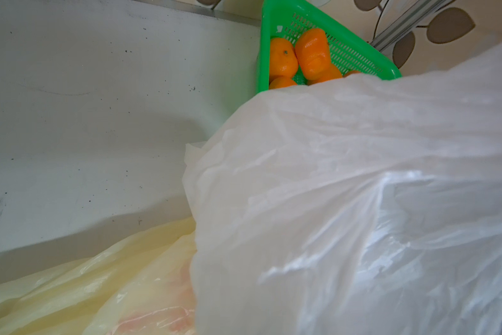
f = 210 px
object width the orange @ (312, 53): 5.5cm
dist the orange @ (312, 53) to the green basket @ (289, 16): 6.9cm
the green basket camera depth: 36.3cm
